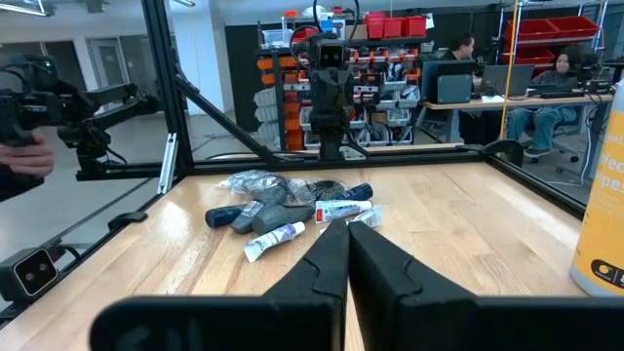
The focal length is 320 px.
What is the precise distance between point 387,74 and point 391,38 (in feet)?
0.749

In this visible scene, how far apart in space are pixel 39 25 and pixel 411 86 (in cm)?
489.6

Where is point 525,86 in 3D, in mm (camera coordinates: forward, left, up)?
(2061, -1363, 600)

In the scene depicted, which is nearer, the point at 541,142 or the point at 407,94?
the point at 407,94

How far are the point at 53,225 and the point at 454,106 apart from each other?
2.929 m

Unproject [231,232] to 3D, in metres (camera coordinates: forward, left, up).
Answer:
(0.498, 0.129, -0.084)

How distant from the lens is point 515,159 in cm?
72.6

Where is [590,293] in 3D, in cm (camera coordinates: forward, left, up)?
(32.0, -27.8, -11.6)

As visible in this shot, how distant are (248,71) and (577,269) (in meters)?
3.844

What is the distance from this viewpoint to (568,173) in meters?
2.637

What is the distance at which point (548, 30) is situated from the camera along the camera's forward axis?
349.5cm

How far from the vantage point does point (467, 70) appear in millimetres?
1976

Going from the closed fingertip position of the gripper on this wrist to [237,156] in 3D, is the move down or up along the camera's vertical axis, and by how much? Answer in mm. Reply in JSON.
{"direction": "up", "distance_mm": 75}

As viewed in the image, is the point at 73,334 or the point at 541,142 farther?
the point at 541,142

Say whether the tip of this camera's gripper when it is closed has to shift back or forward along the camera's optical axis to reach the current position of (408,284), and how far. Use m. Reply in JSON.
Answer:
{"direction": "back", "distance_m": 0.045}

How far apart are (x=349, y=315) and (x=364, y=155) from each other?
19.11 inches

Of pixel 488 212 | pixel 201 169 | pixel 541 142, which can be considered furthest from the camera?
pixel 541 142

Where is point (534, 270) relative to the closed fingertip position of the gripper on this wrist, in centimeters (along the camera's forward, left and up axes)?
(25.6, -24.3, -8.7)

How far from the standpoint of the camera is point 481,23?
11.868 ft

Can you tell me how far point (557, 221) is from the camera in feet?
1.520

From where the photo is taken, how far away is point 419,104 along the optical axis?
2117 millimetres

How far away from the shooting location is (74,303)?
14.28 inches

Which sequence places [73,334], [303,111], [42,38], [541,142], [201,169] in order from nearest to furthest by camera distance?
[73,334], [201,169], [303,111], [541,142], [42,38]

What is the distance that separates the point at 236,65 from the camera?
3.792 metres

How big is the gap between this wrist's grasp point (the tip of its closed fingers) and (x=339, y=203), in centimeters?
42.5

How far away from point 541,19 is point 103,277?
14.917 ft

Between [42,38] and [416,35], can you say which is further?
[42,38]
